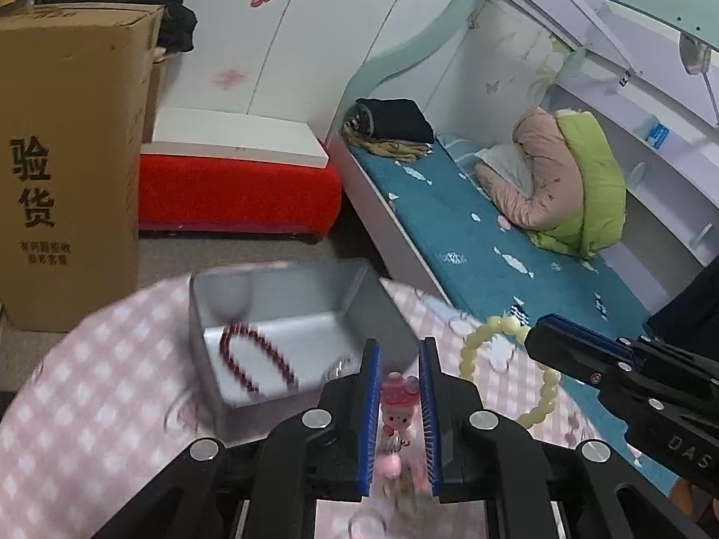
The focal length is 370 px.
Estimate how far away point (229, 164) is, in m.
1.076
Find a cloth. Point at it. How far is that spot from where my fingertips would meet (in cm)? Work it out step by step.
Where the fingertips would meet: pixel (402, 354), depth ≈ 13.1 cm
Cloth: pixel (373, 118), depth ≈ 132.9 cm
Ahead = object depth - fingertip depth = 132.9 - 13.1 = 119.8 cm
Right of the fingertips ≈ -11.6 cm
Down from the fingertips ≈ -56.7 cm
Straight-line distance = √(ahead² + right² + down²) = √(119.8² + (-11.6)² + (-56.7)²) = 133.0 cm
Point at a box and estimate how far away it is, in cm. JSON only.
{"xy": [158, 70], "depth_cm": 76.9}
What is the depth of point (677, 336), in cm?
121.8
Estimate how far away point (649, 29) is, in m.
1.389
